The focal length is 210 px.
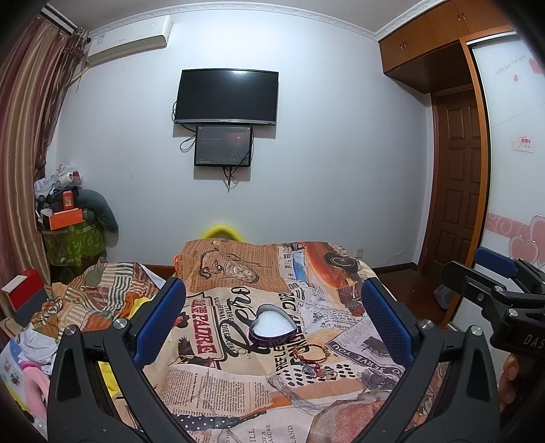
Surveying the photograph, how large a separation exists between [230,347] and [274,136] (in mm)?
1430

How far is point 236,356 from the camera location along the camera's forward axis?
0.336 metres

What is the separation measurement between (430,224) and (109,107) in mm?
3288

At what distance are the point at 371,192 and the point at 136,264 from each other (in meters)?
1.863

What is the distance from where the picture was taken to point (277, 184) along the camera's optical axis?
156.9 cm

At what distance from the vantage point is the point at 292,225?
166.3cm

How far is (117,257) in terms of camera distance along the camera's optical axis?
1.435 meters

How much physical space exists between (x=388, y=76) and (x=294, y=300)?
2.232 m

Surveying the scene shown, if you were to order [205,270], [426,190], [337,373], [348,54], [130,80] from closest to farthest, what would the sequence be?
[337,373] → [205,270] → [130,80] → [348,54] → [426,190]

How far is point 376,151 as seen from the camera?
166.3cm

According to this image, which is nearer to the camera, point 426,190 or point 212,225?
point 212,225

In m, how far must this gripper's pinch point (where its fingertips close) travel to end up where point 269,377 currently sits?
0.281

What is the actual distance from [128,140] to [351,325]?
179.1cm

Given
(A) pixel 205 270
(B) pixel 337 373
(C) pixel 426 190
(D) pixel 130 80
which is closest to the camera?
(B) pixel 337 373

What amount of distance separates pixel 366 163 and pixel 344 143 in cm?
27.7

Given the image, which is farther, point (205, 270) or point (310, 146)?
point (310, 146)

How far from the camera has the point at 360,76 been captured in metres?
1.477

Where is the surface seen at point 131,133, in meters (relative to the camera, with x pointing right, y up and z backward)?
(-1.105, 0.670, -1.261)

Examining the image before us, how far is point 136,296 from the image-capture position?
2.480ft

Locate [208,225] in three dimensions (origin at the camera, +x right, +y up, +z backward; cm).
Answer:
(-48.9, -4.7, -154.1)

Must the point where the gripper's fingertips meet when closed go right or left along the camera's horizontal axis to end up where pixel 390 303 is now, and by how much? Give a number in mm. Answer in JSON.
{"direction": "right", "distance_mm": 56}

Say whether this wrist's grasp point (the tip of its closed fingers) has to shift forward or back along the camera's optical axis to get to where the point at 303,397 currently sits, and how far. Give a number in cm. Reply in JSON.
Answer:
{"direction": "forward", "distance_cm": 8.3}

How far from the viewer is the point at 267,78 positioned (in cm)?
130.6

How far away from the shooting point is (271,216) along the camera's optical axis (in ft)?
5.306

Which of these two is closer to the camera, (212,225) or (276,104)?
(276,104)

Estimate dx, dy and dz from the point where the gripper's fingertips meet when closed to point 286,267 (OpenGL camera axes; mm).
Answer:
(58, -170, -746)

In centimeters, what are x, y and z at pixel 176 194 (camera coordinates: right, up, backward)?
(-72.1, 18.5, -144.3)
